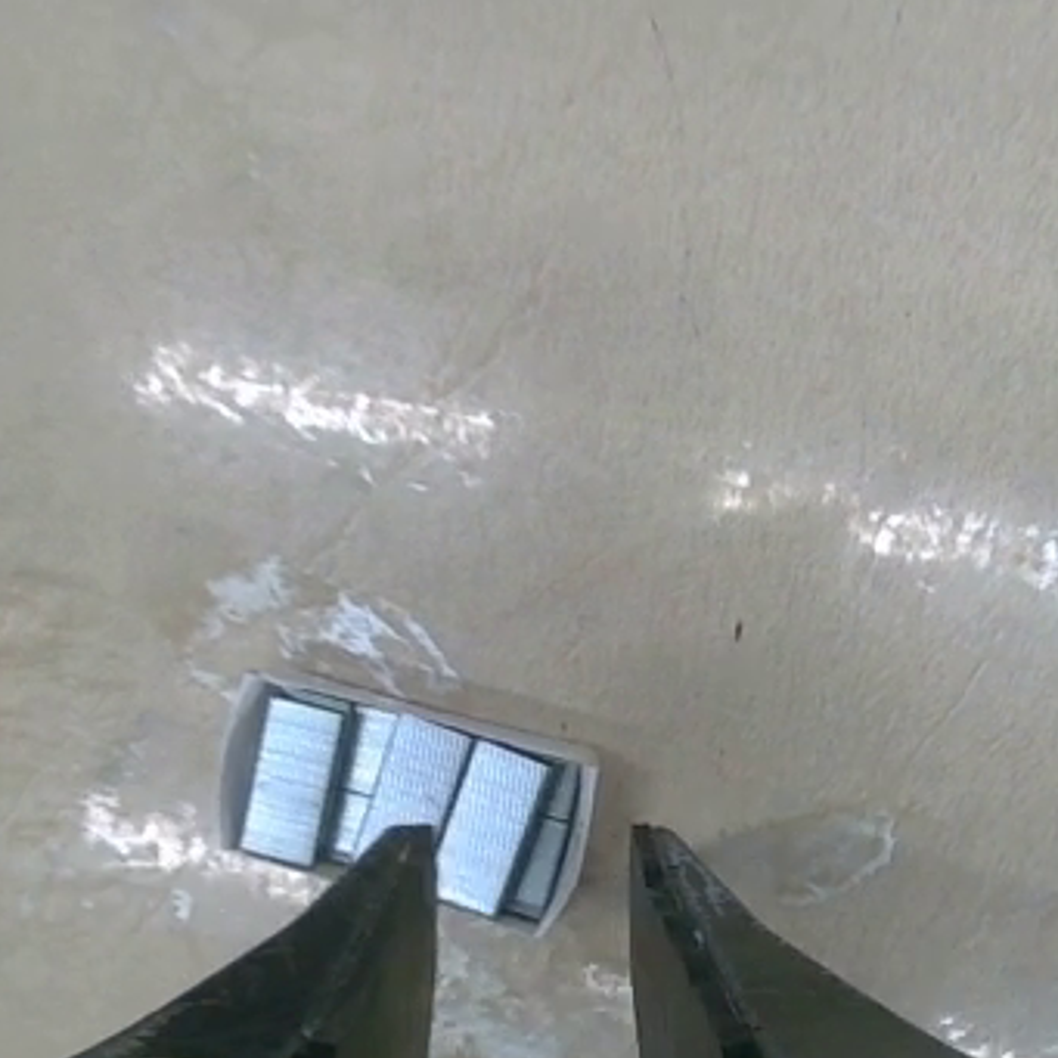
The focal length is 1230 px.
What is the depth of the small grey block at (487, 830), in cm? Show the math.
Actual size: about 2.6 cm
Endpoints: (462, 907), (514, 751)
Apparent size = sqrt((514 - 462)^2 + (907 - 751)^2) = 164 px
Depth = focal length * actual size / apparent size = 1230 * 2.6 / 164 = 19.5 cm
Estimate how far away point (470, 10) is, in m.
0.19
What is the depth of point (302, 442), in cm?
20.1
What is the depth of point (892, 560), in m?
0.19
